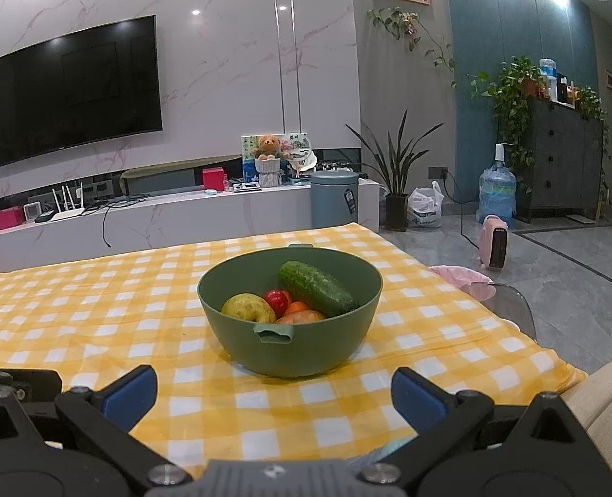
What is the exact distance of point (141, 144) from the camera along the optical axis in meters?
1.96

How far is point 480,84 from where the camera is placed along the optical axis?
7.607 feet

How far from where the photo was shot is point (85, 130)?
1760mm

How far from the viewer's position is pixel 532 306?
1282 mm

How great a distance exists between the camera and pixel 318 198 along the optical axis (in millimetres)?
1868

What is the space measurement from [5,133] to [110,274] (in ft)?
6.28

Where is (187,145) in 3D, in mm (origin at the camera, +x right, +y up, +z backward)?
(-688, 622, -2041)

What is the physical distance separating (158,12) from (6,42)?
1.07 metres

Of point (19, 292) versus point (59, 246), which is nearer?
point (19, 292)

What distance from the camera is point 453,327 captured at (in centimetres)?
42.9

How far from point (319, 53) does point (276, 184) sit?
2.945 feet

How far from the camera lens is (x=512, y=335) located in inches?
15.76

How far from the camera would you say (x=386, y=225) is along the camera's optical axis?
229.9 cm

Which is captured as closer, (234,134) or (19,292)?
(19,292)

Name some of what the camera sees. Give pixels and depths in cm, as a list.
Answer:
- pink heater [494,242]: 155.4 cm
- red tomato [277,299]: 41.7 cm
- yellow checked tablecloth [86,296]: 53.7 cm
- bin [333,198]: 183.0 cm
- TV console [135,218]: 182.0 cm
- green bowl [296,349]: 31.2 cm

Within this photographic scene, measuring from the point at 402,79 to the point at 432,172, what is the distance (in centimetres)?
69.6

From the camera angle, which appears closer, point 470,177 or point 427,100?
point 427,100

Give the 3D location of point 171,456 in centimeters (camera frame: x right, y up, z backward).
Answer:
(-10.8, -16.8, -24.8)
